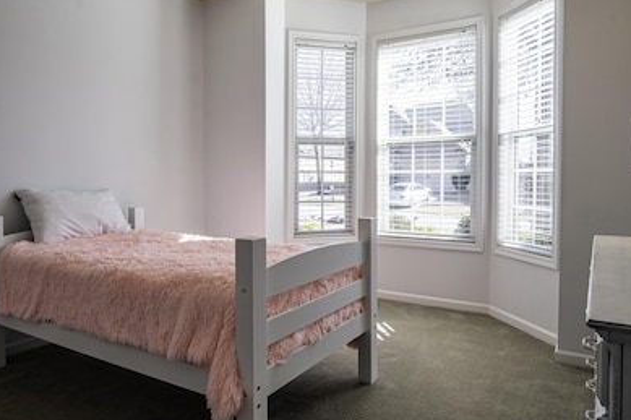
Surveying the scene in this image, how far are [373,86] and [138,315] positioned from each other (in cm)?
284

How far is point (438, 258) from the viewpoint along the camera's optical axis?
151 inches

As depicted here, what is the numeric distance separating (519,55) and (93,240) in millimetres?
3000

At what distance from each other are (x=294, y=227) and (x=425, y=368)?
1739 mm

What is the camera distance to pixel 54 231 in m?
2.75

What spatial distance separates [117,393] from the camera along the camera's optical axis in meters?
2.40

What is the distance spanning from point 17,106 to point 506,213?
10.8 ft

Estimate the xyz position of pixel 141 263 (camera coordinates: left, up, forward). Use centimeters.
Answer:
(76, -23, 212)

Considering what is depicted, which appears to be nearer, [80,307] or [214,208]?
[80,307]

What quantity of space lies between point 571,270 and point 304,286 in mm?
1619

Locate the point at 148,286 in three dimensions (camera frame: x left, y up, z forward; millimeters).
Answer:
(646, -292, 1875)

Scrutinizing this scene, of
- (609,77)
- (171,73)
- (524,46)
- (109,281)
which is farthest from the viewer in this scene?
(171,73)

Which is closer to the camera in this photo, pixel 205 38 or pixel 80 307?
pixel 80 307

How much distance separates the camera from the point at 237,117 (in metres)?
3.85

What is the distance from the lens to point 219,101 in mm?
3950

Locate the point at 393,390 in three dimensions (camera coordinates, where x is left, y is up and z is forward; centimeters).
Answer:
(-39, -89, 239)

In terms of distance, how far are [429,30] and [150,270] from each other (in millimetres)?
2908

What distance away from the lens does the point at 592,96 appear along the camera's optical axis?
2.49 m

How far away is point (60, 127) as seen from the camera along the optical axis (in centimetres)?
304

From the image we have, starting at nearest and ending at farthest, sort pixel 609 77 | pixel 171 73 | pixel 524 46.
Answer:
1. pixel 609 77
2. pixel 524 46
3. pixel 171 73

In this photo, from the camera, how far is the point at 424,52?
12.5ft

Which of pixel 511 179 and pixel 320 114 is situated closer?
pixel 511 179

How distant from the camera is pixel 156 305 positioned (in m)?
1.83
